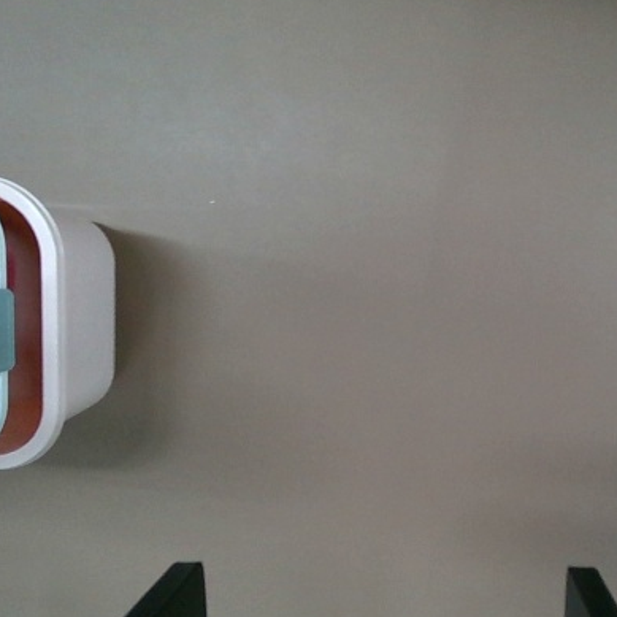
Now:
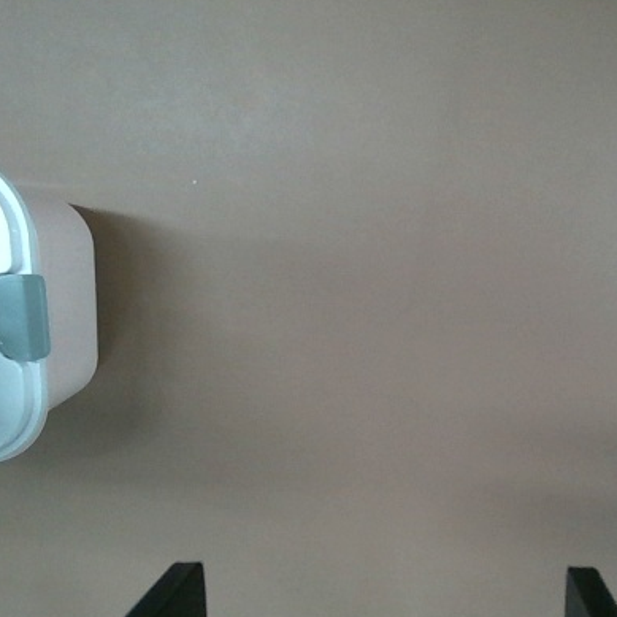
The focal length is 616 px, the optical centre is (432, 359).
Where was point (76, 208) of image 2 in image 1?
[102, 228]
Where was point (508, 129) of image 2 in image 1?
[517, 152]
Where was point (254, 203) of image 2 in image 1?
[270, 223]
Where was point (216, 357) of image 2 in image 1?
[230, 372]
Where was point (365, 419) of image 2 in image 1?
[375, 435]
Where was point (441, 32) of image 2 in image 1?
[452, 59]
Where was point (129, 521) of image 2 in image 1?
[141, 533]
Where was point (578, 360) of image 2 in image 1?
[585, 378]
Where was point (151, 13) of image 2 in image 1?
[175, 42]
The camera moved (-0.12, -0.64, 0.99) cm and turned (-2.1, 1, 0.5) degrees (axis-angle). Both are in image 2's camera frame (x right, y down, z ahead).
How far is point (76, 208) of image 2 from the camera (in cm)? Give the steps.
Match in image 1: (102, 228)
Lens distortion: small
Corrected for the turn = (102, 228) rotated by (2.1, -1, -0.5) degrees = (84, 206)
Parallax in x = 84 - 76 = 8 px, too small to triangulate
Depth by eye ≈ 58.5 cm
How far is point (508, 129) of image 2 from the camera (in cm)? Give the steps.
Match in image 1: (517, 152)
Lens distortion: small
Corrected for the turn = (517, 152) rotated by (2.1, -1, -0.5) degrees = (505, 126)
Parallax in x = 505 - 508 = -3 px, too small to triangulate
Depth by eye ≈ 57.1 cm
